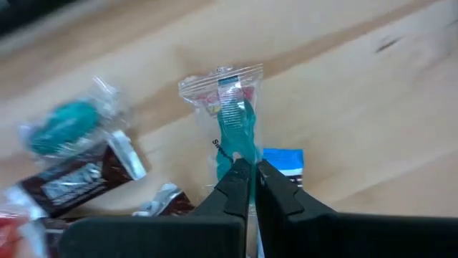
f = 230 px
width of the teal-green candy at (72, 122) in scene = 2.1 centimeters.
the teal-green candy at (72, 122) distance to camera = 13.9 centimeters.
the teal-green candy at (72, 122) long side = 4.6 centimeters.
